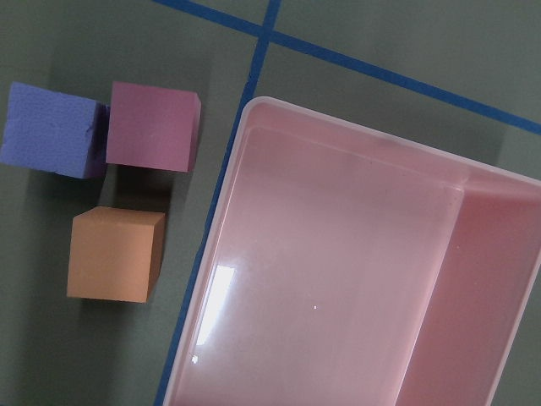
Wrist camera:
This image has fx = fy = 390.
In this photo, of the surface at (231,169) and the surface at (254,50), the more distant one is the surface at (254,50).
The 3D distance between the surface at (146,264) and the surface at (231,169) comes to 0.11 metres.
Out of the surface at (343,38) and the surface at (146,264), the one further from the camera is the surface at (343,38).
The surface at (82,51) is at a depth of 0.33 metres.
